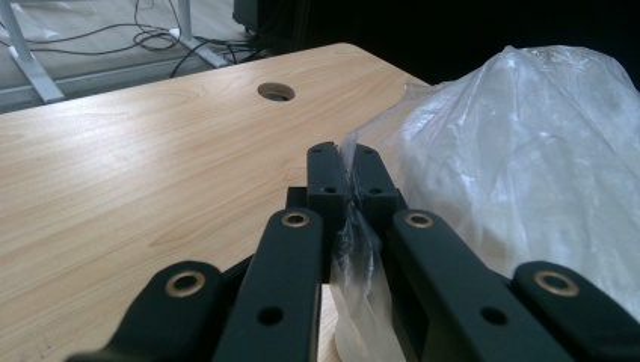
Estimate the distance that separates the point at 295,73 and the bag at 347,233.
~42.8 centimeters
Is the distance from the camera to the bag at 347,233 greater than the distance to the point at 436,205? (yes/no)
no
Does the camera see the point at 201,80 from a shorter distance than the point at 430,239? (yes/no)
no
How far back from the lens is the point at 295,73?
~47.7 centimeters
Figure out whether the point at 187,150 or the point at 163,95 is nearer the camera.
the point at 187,150
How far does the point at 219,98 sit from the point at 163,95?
~6.1 centimeters
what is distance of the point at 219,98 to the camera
~38.7 centimeters
